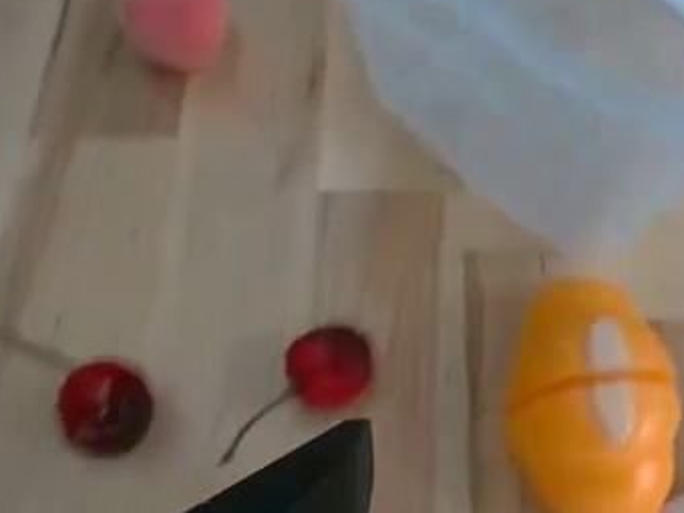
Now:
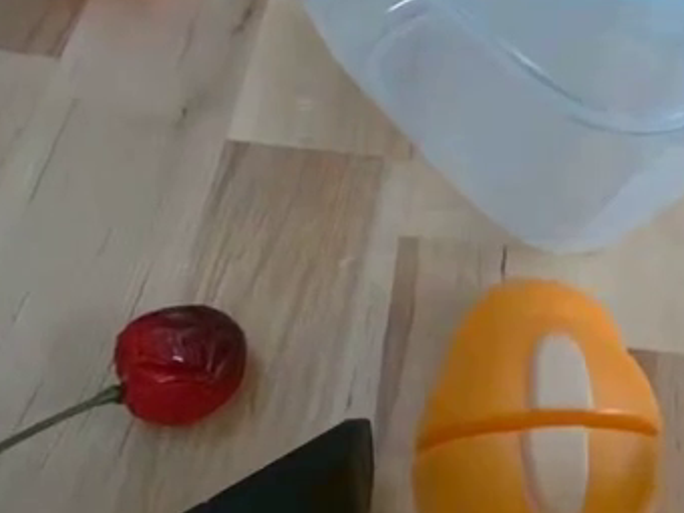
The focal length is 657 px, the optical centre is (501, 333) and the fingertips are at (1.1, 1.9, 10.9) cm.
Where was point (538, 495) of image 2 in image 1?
[601, 430]
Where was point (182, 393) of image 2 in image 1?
[339, 387]
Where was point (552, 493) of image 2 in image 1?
[611, 428]
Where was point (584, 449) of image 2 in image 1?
[628, 396]
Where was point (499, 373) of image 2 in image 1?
[565, 350]
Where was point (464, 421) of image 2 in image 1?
[546, 383]
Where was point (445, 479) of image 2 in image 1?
[539, 425]
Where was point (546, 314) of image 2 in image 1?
[590, 306]
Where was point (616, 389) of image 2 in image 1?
[644, 352]
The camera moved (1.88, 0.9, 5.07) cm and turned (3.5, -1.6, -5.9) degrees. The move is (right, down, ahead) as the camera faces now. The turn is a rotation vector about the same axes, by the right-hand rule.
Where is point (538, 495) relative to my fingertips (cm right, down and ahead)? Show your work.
In image 1: (601, 430)
Lens distortion: small
With the camera's turn undone = (601, 430) rotated by (-3.5, 1.6, 5.9) degrees = (608, 483)
Shift in x = 608 - 538 = 70 px
Pixels from centre = 608 - 501 = 107 px
Depth = (focal length * move right - pixels from centre * move ahead) / shift = (657 * 1.88 - 107 * 5.07) / 70 = (1235.16 - 542.49) / 70 = 692.67 / 70 = 9.9 cm
Right of the camera = (x - centre x) * depth / focal length = (538 - 501) * 9.9 / 657 = 0.6 cm
Down from the camera = (y - centre y) * depth / focal length = (495 - 333) * 9.9 / 657 = 2.4 cm
Offset = (right, down, depth) - fingertips = (0.6, 2.4, 9.9) - (1.1, 1.9, 10.9) = (-0.5, 0.5, -1.0) cm
Between the fingers? yes
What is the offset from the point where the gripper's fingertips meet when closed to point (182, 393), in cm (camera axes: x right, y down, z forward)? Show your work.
In image 1: (339, 387)
Lens distortion: small
With the camera's turn undone = (339, 387) rotated by (-3.5, 1.6, 5.9) degrees = (351, 411)
Shift in x = 351 - 182 = 169 px
Pixels from centre = 351 - 501 = -150 px
Depth = (focal length * move right - pixels from centre * move ahead) / shift = (657 * 1.88 - (-150) * 5.07) / 169 = (1235.16 - (-760.5)) / 169 = 1995.66 / 169 = 11.8 cm
Right of the camera = (x - centre x) * depth / focal length = (182 - 501) * 11.8 / 657 = -5.7 cm
Down from the camera = (y - centre y) * depth / focal length = (393 - 333) * 11.8 / 657 = 1.1 cm
Offset = (right, down, depth) - fingertips = (-5.7, 1.1, 11.8) - (1.1, 1.9, 10.9) = (-6.8, -0.8, 0.9) cm
Between the fingers? no
